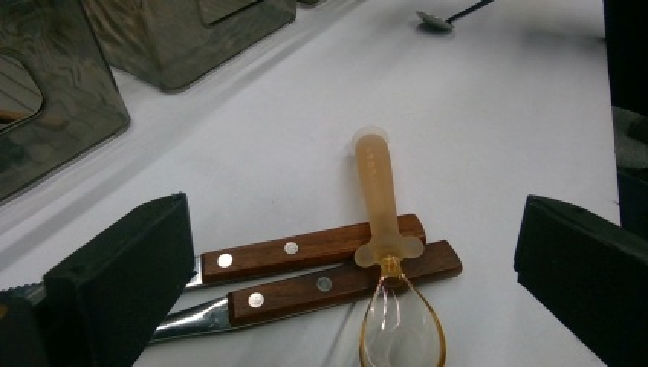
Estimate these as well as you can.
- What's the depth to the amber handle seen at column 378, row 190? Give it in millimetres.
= 154
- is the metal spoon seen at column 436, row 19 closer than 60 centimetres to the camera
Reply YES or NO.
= YES
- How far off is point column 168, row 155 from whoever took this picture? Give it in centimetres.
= 18.1
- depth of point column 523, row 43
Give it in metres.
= 0.311
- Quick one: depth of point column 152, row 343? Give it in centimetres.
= 11.9
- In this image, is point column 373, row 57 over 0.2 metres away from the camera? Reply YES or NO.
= YES
